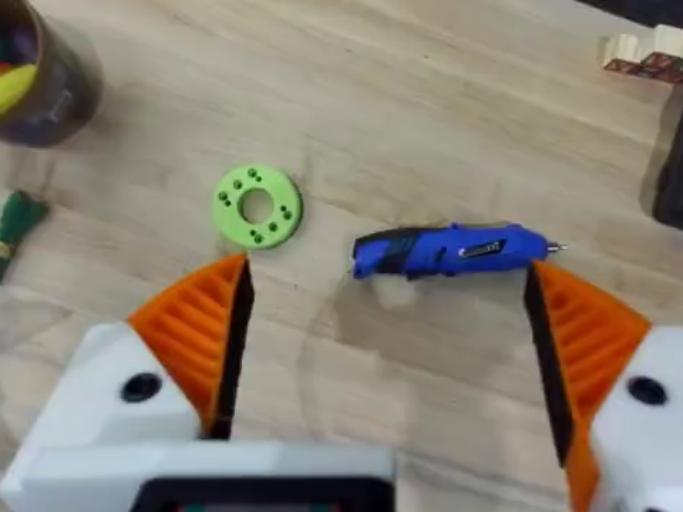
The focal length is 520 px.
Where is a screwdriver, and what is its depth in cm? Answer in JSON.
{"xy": [453, 252], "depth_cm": 52.1}
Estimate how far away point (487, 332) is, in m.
0.562
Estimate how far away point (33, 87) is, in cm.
46.4
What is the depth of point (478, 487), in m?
0.551
